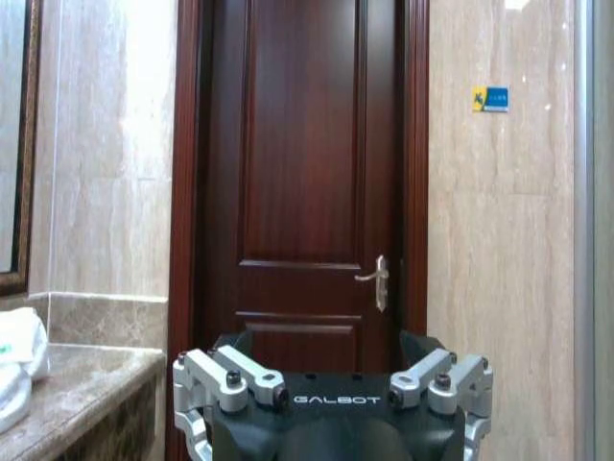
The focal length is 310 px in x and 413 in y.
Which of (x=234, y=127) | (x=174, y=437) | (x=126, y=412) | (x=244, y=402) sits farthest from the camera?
(x=234, y=127)

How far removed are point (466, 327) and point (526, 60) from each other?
69.4 cm

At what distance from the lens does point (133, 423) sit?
850 mm

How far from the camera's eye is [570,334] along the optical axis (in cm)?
101.9

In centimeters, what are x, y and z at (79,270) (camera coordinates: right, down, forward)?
(-73.7, 8.7, 99.3)

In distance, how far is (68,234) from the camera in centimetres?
99.6

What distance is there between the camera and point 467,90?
1027mm

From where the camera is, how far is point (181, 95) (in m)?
0.998

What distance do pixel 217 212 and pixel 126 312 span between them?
368 millimetres

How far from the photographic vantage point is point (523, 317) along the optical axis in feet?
3.332

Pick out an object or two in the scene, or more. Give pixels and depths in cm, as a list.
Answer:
- towel (17,370): 58.4 cm

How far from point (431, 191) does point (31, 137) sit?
1.190 m

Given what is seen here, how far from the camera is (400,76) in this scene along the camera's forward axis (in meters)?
1.093

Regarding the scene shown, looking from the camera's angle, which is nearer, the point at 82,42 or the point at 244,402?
the point at 244,402

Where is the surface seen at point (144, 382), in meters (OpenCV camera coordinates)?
(-0.458, 0.306, 0.859)

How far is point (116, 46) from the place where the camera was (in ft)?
3.391

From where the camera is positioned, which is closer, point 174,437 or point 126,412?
point 126,412

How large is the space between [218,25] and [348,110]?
52.2cm
